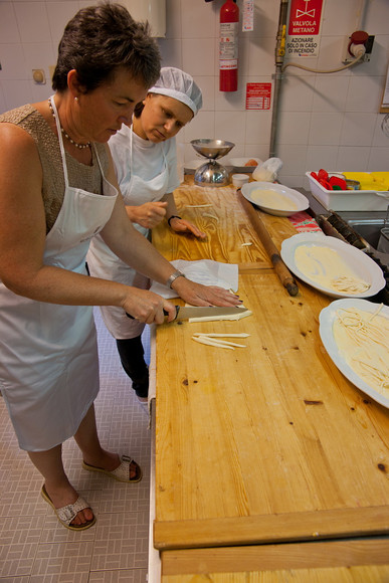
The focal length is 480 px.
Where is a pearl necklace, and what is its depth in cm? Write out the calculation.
Pixel: (66, 135)
Edge pixels: (48, 100), (82, 149)
Size in the image = sqrt((82 - 48)^2 + (149 - 100)^2) = 60 px
Actual size ≈ 14.9 cm
Depth = focal length * actual size / size in the image = 480 * 14.9 / 60 = 119.2 cm
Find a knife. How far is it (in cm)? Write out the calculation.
Pixel: (202, 312)
Edge pixels: (127, 315), (246, 310)
Size in the image = sqrt((246 - 127)^2 + (315 - 310)^2) = 119 px
Actual size ≈ 31.6 cm
Depth = focal length * actual size / size in the image = 480 * 31.6 / 119 = 127.5 cm
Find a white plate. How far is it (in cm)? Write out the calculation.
Pixel: (345, 255)
Edge pixels: (282, 243), (385, 281)
Size in the image = sqrt((385 - 282)^2 + (281 - 243)^2) = 110 px
Actual size ≈ 34.0 cm
Depth = focal length * actual size / size in the image = 480 * 34.0 / 110 = 148.4 cm
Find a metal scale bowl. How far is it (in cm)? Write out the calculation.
Pixel: (212, 166)
Edge pixels: (211, 185), (212, 140)
Size in the image = sqrt((212 - 211)^2 + (185 - 140)^2) = 45 px
Actual size ≈ 21.3 cm
Depth = focal length * actual size / size in the image = 480 * 21.3 / 45 = 227.2 cm
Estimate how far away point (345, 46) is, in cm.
242.5
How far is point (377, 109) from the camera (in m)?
2.578
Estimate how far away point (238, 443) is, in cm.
95.6
